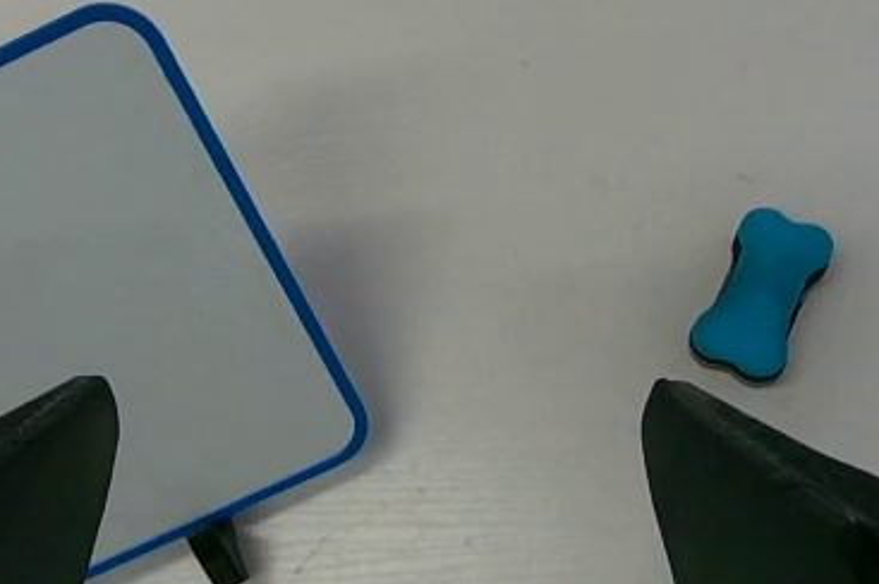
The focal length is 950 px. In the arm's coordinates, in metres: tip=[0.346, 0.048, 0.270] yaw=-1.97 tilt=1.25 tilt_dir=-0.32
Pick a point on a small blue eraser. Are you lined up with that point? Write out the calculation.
Small blue eraser: pixel (760, 297)
Where the gripper would land if it went straight down: (519, 538)
Offset right in the image ≈ 0.105 m
Offset up in the image ≈ 0.092 m
Image right, in the arm's axes = (cos(yaw), sin(yaw)) = (cos(-1.97), sin(-1.97)) = (-0.389, -0.921)
Image up, in the arm's axes = (-sin(yaw), cos(yaw)) = (0.921, -0.389)
Move = offset right × image right + offset up × image up = 0.105 × (-0.389, -0.921) + 0.092 × (0.921, -0.389) = (0.044, -0.132) m
Goal = tip + move = (0.346, 0.048) + (0.044, -0.132) = (0.390, -0.084) m
Distance to move = √(0.044² + (-0.132)²) = 0.139 m
Lined up (within 0.02 m)? 0.139 ≥ 0.02, so no
